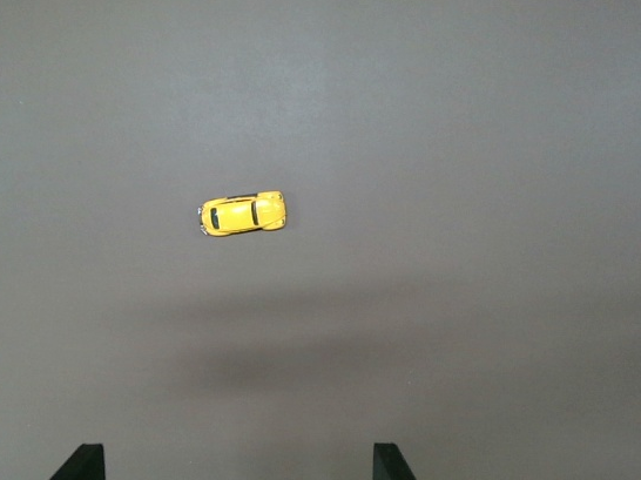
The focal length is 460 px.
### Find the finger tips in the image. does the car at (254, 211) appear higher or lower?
higher

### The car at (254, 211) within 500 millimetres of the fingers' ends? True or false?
true

